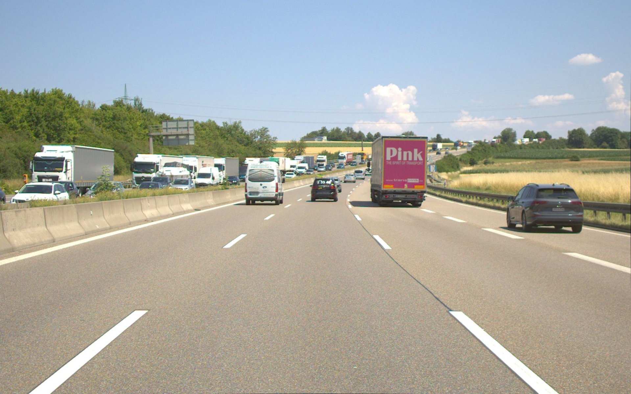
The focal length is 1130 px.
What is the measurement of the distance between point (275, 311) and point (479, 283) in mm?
4616

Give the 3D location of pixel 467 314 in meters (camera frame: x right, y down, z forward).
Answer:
(1.75, 1.36, 12.77)

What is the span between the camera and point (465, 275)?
17860 mm

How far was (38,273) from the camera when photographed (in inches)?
694

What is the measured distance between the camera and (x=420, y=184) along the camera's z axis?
62.1m

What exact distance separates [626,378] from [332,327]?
3559mm

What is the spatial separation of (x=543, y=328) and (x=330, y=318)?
228 cm

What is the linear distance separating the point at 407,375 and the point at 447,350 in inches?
51.1

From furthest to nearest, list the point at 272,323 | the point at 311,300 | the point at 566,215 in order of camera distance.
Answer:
the point at 566,215 → the point at 311,300 → the point at 272,323

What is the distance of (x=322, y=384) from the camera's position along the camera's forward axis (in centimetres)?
833

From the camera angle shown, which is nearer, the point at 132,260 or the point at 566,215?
the point at 132,260

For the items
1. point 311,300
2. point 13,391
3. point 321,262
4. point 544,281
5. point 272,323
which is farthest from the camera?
point 321,262

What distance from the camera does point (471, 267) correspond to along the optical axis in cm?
1943

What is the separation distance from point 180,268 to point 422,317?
710 centimetres

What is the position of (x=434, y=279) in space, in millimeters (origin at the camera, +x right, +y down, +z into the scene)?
(1849, 1314, 17143)

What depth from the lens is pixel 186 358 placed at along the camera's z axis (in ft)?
31.0

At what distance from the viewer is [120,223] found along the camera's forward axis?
109 feet

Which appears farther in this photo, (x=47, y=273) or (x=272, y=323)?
(x=47, y=273)

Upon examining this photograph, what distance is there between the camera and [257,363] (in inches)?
365

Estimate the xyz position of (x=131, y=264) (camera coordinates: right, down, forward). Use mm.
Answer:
(-3109, 1212, 19269)

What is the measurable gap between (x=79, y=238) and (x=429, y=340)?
57.7 ft

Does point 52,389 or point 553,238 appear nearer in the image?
point 52,389

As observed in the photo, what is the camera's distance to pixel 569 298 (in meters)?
14.7
